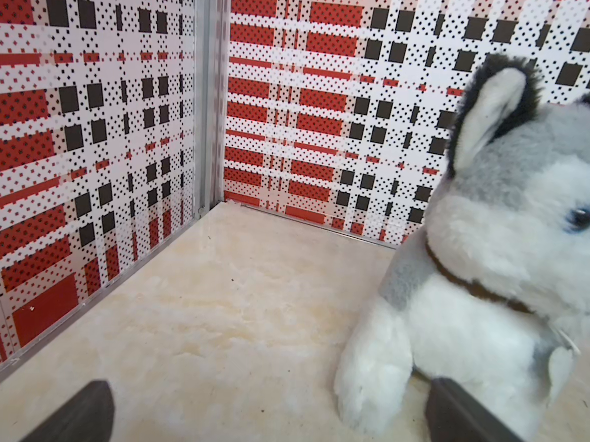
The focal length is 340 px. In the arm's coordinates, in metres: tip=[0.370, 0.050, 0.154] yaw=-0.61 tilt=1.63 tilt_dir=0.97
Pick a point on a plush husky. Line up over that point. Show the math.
Plush husky: pixel (509, 247)
Spot straight below the gripper: below the image
Error right in the image ≈ 0.118 m
Error up in the image ≈ 0.077 m
Image right, in the arm's axes = (cos(yaw), sin(yaw)) = (cos(-0.61), sin(-0.61)) = (0.820, -0.573)
Image up, in the arm's axes = (-sin(yaw), cos(yaw)) = (0.573, 0.820)
Move = error right * image right + error up * image up = 0.118 * (0.820, -0.573) + 0.077 * (0.573, 0.820) = (0.141, -0.004) m
New position = tip + move = (0.370, 0.050) + (0.141, -0.004) = (0.511, 0.046) m
Length of the move = sqrt(0.141^2 + (-0.004)^2) = 0.141 m
Lined up before moving (within 0.02 m)? 0.141 >= 0.02, so no
